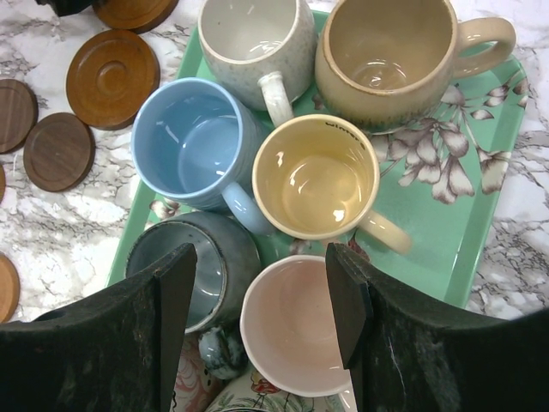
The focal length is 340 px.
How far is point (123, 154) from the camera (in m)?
0.360
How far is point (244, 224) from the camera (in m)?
0.243
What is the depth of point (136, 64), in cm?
35.9
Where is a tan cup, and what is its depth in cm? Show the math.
Position in the image: (389, 60)
Edges: (316, 66), (495, 66)
Apparent size = 495 - 316 = 179 px
Actual size ~ 13.8 cm
Depth = focal length * actual size / apparent size = 340 * 13.8 / 179 = 26.2 cm
